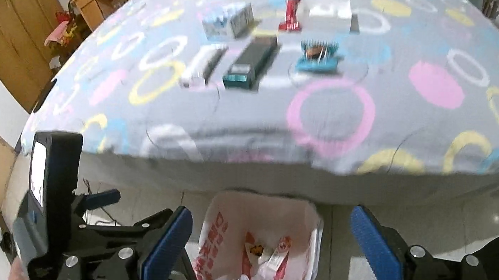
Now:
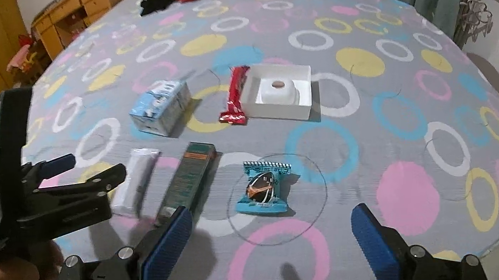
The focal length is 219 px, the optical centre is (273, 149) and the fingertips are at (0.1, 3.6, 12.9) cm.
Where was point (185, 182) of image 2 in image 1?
[253, 55]
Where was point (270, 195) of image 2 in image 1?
[323, 55]
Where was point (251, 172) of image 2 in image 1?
[307, 45]
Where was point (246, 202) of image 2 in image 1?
[304, 62]
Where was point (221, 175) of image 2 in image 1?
[282, 55]
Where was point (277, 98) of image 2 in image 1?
[324, 15]
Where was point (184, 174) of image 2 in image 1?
[252, 50]
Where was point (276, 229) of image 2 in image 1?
[328, 84]
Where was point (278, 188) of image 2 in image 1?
[329, 54]
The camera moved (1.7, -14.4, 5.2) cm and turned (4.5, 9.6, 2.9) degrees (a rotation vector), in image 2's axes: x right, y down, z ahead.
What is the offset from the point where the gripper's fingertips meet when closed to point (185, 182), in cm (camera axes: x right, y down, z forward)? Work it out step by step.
In image 1: (253, 55)
Lens distortion: too large to triangulate
Depth by eye ≈ 22.7 cm
Right of the camera ≈ -9.7 cm
Down from the camera ≈ 3.6 cm
Offset = (right, down, depth) - fingertips = (-9.7, 3.6, 22.7) - (0.1, 3.6, 12.9) = (-9.8, 0.0, 9.8) cm
Would closing now pinch that exact spot? no
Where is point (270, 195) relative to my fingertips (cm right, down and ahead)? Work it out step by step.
In image 1: (323, 55)
Lens distortion: too large to triangulate
Depth by eye ≈ 20.9 cm
Right of the camera = (x - centre x) * depth / focal length = (270 - 273) * 20.9 / 219 = -0.3 cm
Down from the camera = (y - centre y) * depth / focal length = (195 - 149) * 20.9 / 219 = 4.4 cm
Offset = (right, down, depth) - fingertips = (-0.3, 4.4, 20.9) - (0.1, 3.6, 12.9) = (-0.4, 0.8, 8.0) cm
Would closing now pinch that exact spot? no
